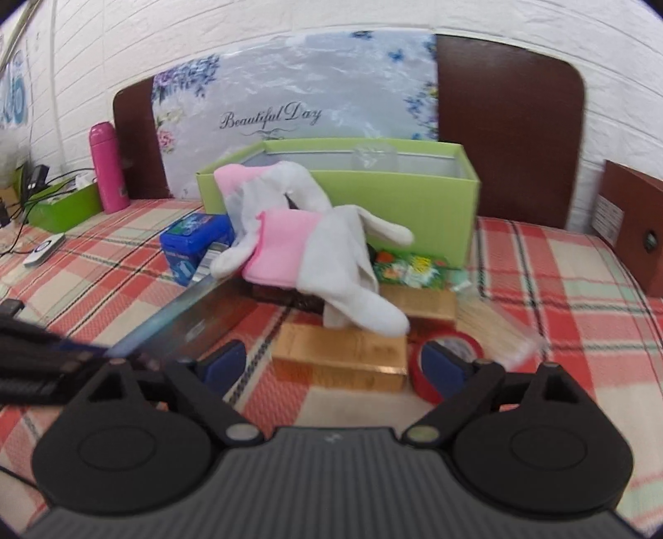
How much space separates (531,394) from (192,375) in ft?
0.311

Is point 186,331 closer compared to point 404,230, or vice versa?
point 186,331

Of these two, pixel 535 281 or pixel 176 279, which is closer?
pixel 535 281

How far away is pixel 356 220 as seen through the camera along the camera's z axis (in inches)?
8.31

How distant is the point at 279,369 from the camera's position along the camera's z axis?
0.593 ft

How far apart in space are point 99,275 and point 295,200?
0.268 meters

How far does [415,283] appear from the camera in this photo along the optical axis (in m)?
0.235

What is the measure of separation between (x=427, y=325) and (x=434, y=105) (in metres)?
0.287

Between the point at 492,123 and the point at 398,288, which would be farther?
the point at 492,123

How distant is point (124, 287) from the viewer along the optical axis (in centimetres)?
27.9

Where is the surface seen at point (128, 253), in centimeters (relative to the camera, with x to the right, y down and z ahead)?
(-26.9, -2.0, 34.2)

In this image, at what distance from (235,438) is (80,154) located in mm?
943

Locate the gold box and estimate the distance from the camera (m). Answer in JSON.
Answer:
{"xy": [340, 357], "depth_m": 0.174}

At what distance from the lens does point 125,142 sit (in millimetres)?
514

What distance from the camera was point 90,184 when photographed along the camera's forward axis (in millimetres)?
493

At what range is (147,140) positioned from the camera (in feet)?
1.602

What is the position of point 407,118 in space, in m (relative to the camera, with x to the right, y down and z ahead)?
(0.096, -0.191, 0.352)

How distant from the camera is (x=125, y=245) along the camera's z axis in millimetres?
362
